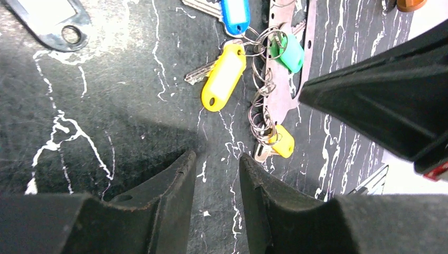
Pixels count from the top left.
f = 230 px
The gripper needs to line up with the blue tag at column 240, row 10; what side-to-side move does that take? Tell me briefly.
It comes to 0.016 m right.

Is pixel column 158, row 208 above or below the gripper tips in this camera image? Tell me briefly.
In the camera image, pixel column 158, row 208 is below the gripper tips.

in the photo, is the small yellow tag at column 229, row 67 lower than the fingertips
No.

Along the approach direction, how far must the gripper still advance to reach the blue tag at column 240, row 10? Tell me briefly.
Something like 0.073 m.

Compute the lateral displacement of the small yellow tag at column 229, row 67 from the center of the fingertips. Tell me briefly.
0.009 m right or so.

